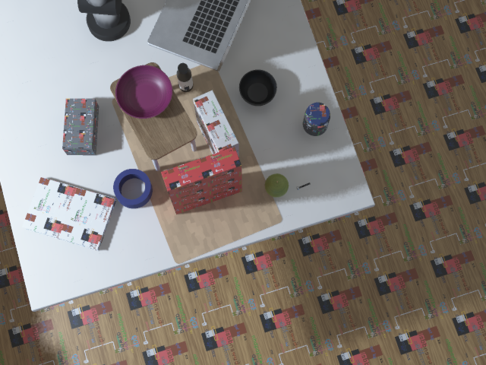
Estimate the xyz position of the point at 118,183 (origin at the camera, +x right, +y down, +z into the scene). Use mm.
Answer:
(-361, 3, 2315)

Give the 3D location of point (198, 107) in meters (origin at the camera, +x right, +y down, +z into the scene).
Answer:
(-0.122, -0.206, 2.209)

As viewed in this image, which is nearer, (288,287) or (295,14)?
(295,14)

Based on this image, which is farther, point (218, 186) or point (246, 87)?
point (246, 87)

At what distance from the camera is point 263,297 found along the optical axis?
10.439ft

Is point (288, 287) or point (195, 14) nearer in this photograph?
point (195, 14)

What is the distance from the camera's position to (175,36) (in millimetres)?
2473

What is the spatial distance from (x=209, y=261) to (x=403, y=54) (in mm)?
1218

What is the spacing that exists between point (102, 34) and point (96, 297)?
117.6 cm

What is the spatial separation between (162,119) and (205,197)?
250 mm

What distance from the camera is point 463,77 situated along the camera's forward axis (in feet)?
11.225

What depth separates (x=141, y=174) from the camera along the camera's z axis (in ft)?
7.618

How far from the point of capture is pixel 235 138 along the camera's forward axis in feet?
7.172

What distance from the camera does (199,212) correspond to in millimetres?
2342

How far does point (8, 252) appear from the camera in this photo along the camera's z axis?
3.229m

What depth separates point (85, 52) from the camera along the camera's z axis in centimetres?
247.3

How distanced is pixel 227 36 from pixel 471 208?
1386 mm
